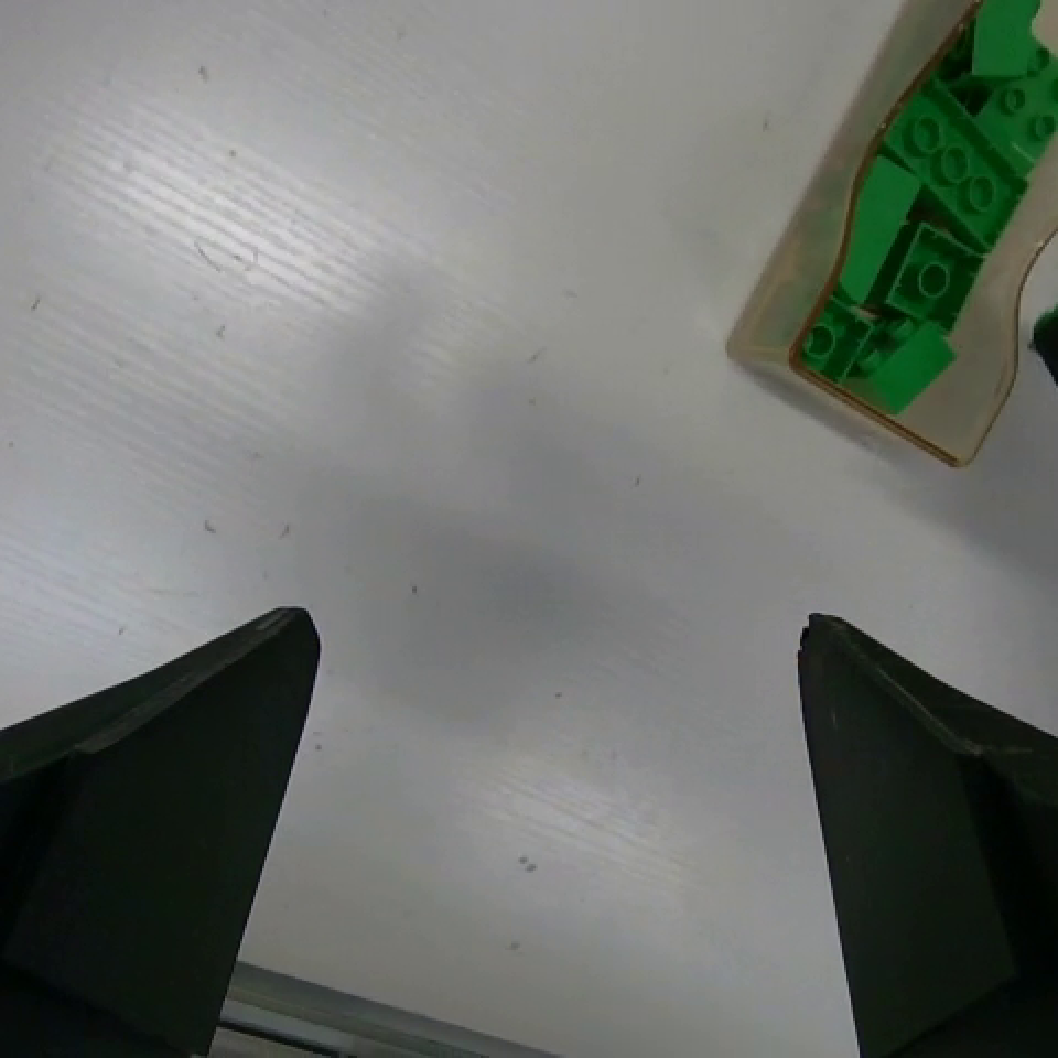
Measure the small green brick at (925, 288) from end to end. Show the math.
Physical size ~ 3.2 cm
Edges: (912, 318), (951, 236)
Size in pixels = sqrt((951 - 912)**2 + (318 - 236)**2) = 91 px
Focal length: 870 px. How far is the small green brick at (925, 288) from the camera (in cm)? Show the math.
Depth = focal length * physical size / size in pixels = 870 * 3.2 / 91 = 30.6 cm
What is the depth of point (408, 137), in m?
0.292
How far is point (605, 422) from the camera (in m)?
0.330
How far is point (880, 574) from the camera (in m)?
0.372
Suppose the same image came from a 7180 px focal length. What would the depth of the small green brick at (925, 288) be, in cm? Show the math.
Depth = focal length * physical size / size in pixels = 7180 * 3.2 / 91 = 252.5 cm
